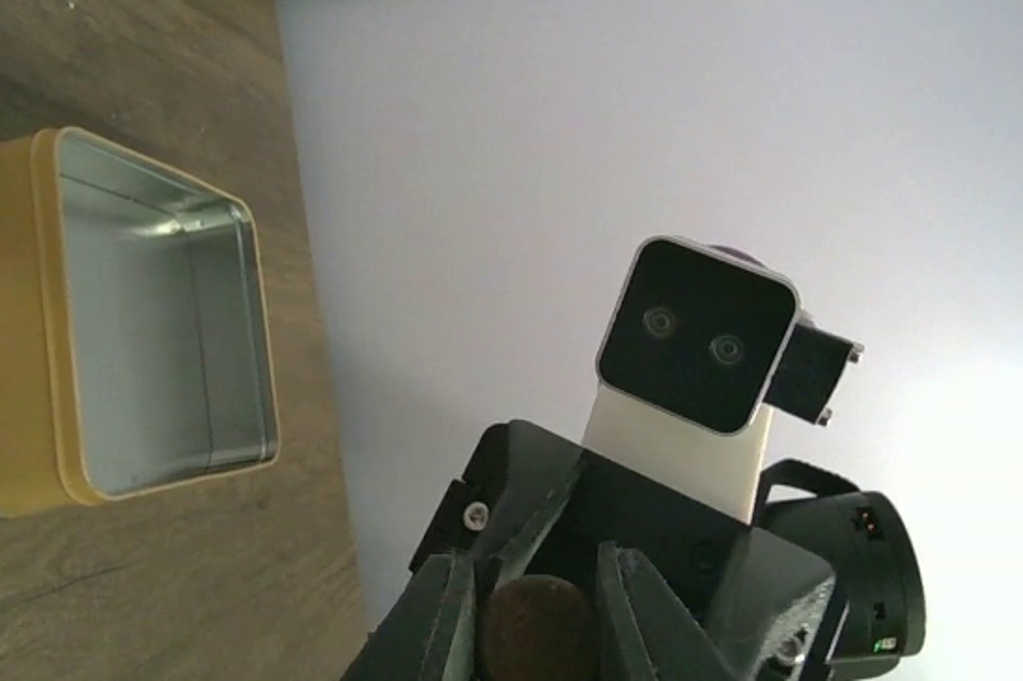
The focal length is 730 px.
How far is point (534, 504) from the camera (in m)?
0.143
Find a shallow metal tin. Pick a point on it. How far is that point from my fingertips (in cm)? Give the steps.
Where the fingertips would meet: pixel (536, 593), depth ~ 9.5 cm
Shallow metal tin: pixel (120, 260), depth ~ 45.3 cm
Forward = object depth - fingertip depth = 45.3 - 9.5 = 35.8 cm
Right of the fingertips ~ -25.7 cm
Down from the fingertips ~ -7.6 cm
Total distance = sqrt(forward**2 + right**2 + down**2) = sqrt(35.8**2 + (-25.7)**2 + (-7.6)**2) = 44.7 cm
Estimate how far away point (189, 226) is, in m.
0.503
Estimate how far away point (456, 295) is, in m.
0.779
